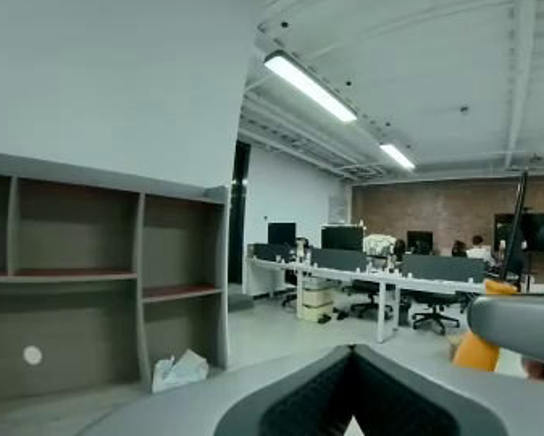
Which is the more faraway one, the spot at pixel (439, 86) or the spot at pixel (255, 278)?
spot at pixel (255, 278)
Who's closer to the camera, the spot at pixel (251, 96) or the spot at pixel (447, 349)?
spot at pixel (447, 349)
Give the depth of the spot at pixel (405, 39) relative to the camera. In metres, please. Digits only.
1.61
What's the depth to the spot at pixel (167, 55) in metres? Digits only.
0.76
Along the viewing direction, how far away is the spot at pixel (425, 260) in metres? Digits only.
2.03
